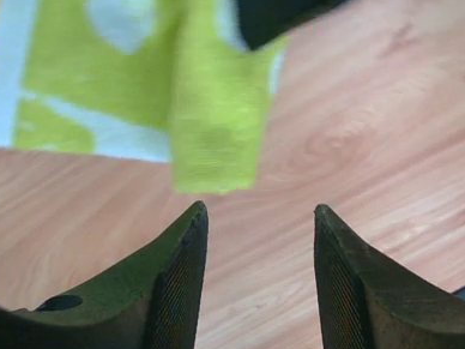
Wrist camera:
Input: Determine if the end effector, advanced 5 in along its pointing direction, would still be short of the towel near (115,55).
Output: no
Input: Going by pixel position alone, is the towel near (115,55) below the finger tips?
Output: no
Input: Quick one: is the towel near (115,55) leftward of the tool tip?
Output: yes
